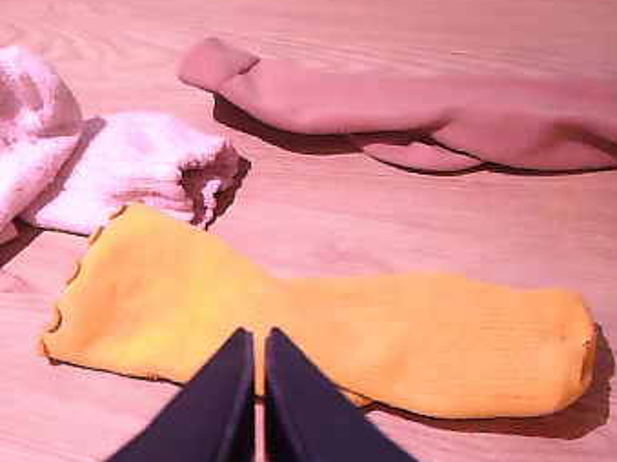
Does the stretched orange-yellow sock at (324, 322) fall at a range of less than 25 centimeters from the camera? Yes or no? No.
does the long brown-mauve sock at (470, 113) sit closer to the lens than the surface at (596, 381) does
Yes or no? No.
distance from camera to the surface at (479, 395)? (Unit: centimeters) 30.0 centimeters.
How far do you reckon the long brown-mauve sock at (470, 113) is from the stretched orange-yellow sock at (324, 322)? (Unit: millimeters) Best guess: 136 millimeters.
